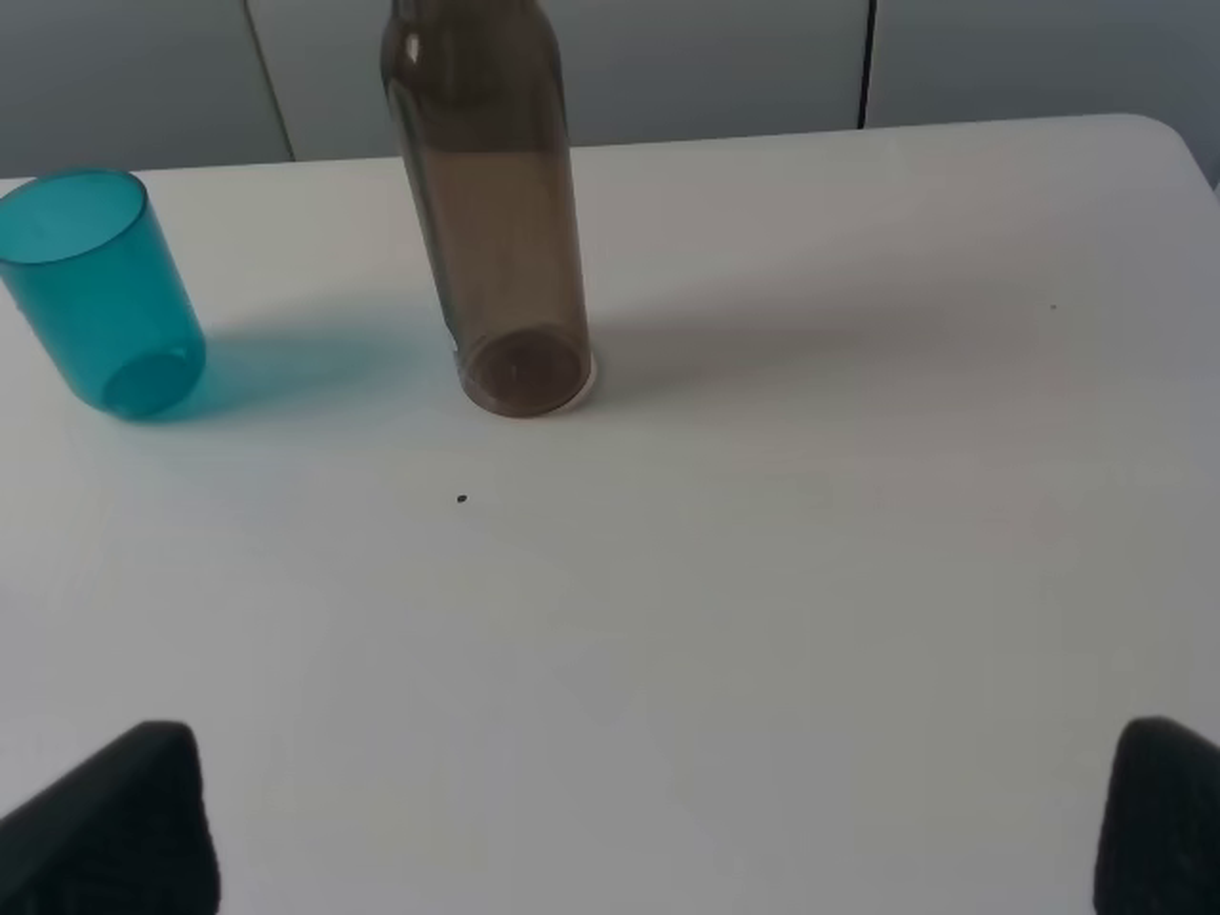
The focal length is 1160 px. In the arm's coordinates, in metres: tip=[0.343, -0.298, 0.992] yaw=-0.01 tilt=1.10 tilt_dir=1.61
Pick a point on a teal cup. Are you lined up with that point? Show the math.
Teal cup: at (101, 290)
Where the gripper would land if it went straight down: below the image
Offset right in the image ≈ -0.226 m
Offset up in the image ≈ 0.322 m
Image right, in the arm's axes = (cos(yaw), sin(yaw)) = (cos(-0.01), sin(-0.01)) = (1.000, -0.010)
Image up, in the arm's axes = (-sin(yaw), cos(yaw)) = (0.010, 1.000)
Move = offset right * image right + offset up * image up = -0.226 * (1.000, -0.010) + 0.322 * (0.010, 1.000) = (-0.223, 0.324) m
Target = tip + move = (0.343, -0.298) + (-0.223, 0.324) = (0.120, 0.026) m
Distance to move = sqrt((-0.223)^2 + 0.324^2) = 0.393 m
Lined up (within 0.02 m)? 0.393 >= 0.02, so no
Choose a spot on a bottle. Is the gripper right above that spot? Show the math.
Bottle: at (500, 212)
Where the gripper would land if it went straight down: below the image
Offset right in the image ≈ -0.052 m
Offset up in the image ≈ 0.310 m
Image right, in the arm's axes = (cos(yaw), sin(yaw)) = (cos(-0.01), sin(-0.01)) = (1.000, -0.010)
Image up, in the arm's axes = (-sin(yaw), cos(yaw)) = (0.010, 1.000)
Move = offset right * image right + offset up * image up = -0.052 * (1.000, -0.010) + 0.310 * (0.010, 1.000) = (-0.049, 0.311) m
Target = tip + move = (0.343, -0.298) + (-0.049, 0.311) = (0.294, 0.013) m
Distance to move = sqrt((-0.049)^2 + 0.311^2) = 0.315 m
Lined up (within 0.02 m)? 0.315 >= 0.02, so no
